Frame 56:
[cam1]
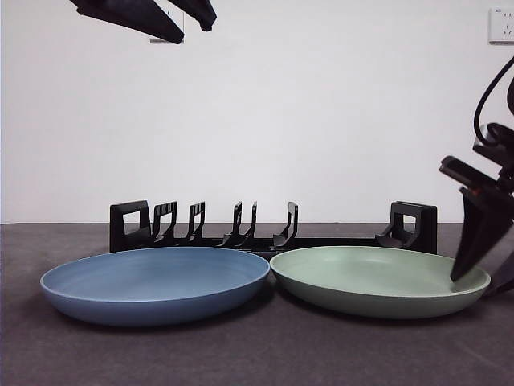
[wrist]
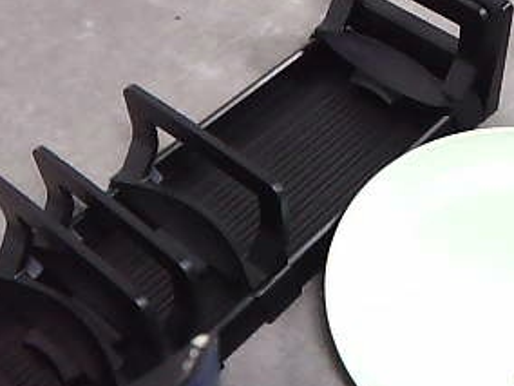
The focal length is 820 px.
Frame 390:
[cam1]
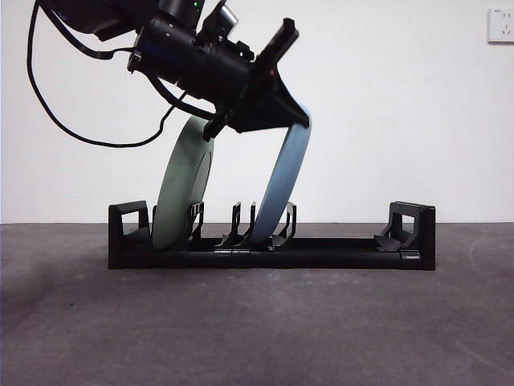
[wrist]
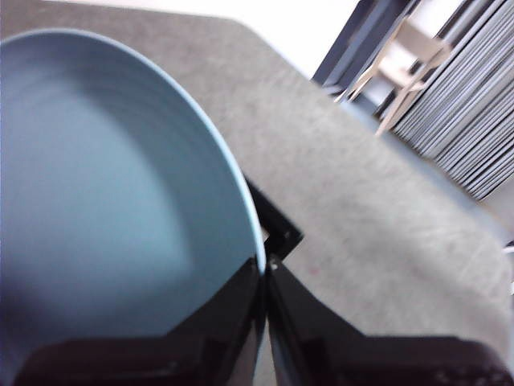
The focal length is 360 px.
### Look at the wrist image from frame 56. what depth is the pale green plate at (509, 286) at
404 millimetres.

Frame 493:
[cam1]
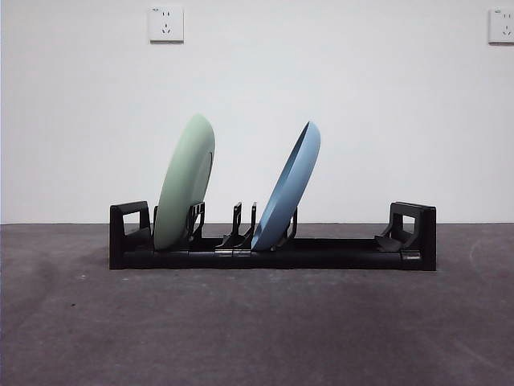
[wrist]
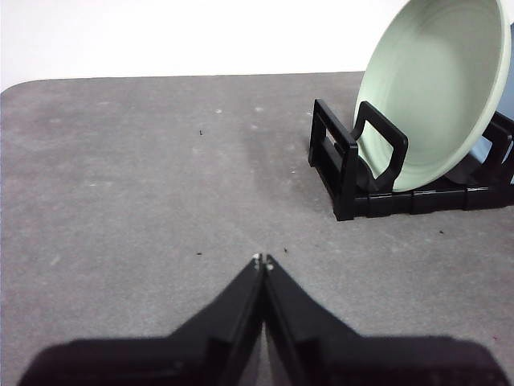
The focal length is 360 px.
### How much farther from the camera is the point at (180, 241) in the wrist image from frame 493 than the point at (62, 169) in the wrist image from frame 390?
153 millimetres.

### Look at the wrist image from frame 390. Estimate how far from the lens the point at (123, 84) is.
152 millimetres.

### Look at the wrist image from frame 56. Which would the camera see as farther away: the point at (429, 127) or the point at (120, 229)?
The point at (429, 127).

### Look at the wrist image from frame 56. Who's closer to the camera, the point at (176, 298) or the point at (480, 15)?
The point at (176, 298).

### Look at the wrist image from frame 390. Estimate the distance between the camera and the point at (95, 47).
145 millimetres.

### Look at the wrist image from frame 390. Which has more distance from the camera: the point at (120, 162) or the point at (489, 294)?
The point at (489, 294).

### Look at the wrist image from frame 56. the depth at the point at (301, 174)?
460 millimetres.

